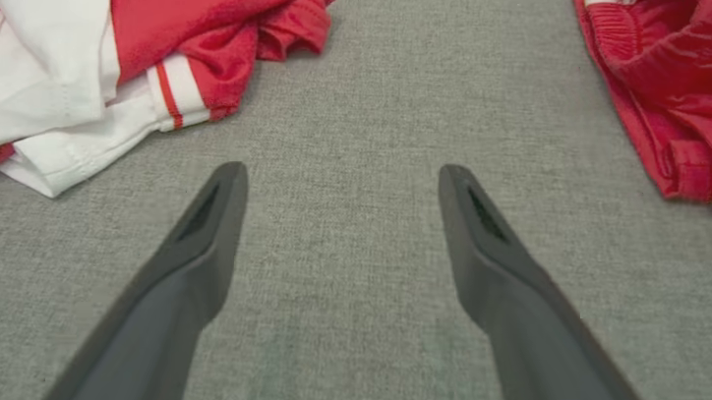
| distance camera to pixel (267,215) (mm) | 167 |
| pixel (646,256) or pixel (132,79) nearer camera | pixel (646,256) |
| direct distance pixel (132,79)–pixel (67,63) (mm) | 27 |
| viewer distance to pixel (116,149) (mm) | 179 |
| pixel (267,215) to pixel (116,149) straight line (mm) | 67 |
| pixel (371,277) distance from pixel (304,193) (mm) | 40 |
